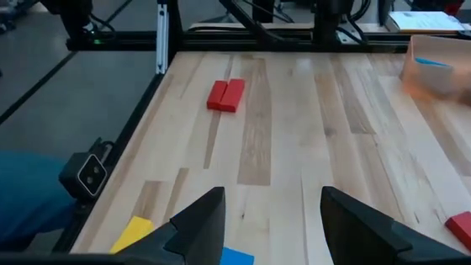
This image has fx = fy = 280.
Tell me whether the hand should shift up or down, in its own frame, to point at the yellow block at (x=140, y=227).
down

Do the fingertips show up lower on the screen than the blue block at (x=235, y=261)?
nope

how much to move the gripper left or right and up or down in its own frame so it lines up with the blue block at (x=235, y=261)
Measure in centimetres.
left: 2.2 cm / down: 15.2 cm

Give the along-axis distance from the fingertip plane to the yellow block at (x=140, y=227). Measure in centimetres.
around 17.1 cm

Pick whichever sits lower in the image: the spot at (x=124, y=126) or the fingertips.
the fingertips

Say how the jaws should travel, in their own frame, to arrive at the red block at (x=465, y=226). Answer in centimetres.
right: 24.0 cm / down: 13.2 cm / forward: 16.6 cm

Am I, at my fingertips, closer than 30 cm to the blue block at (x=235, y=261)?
yep

